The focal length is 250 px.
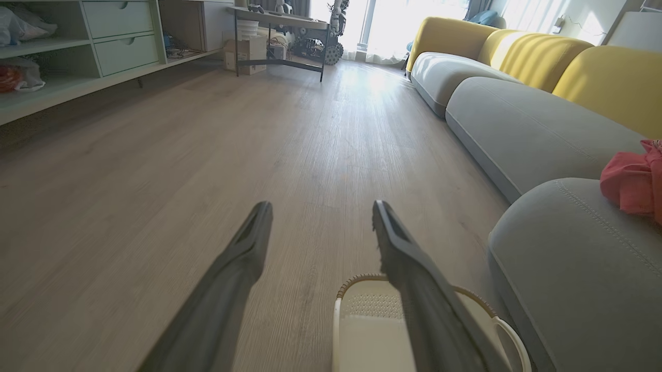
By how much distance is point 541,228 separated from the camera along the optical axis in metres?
0.509

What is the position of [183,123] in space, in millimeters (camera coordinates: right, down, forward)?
(-740, -279, 1285)

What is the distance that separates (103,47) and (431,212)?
1606mm

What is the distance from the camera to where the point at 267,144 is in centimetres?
120.3

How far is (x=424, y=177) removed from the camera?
3.763ft

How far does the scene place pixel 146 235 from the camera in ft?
2.231

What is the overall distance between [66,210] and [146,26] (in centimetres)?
112.3

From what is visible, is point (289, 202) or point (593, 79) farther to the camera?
point (593, 79)

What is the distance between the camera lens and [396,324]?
1.662 feet

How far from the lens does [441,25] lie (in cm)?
262.6

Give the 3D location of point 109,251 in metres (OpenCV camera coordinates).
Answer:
(-0.555, 0.186, 0.624)

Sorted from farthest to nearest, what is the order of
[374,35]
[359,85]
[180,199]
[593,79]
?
[374,35]
[359,85]
[593,79]
[180,199]

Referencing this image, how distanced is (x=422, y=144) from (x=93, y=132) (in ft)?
5.369

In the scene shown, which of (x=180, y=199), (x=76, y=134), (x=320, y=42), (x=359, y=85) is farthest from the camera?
(x=320, y=42)

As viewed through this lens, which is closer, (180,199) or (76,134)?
(180,199)

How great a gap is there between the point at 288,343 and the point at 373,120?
1.444m

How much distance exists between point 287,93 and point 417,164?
1.173m

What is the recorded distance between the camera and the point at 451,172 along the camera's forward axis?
1227 mm

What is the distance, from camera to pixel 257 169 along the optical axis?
1.023m

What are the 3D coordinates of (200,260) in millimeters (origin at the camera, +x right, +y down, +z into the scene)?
(-325, 210, 638)

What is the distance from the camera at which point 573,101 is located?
139.5 cm

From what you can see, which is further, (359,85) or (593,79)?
(359,85)

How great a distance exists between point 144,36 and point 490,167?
1892mm
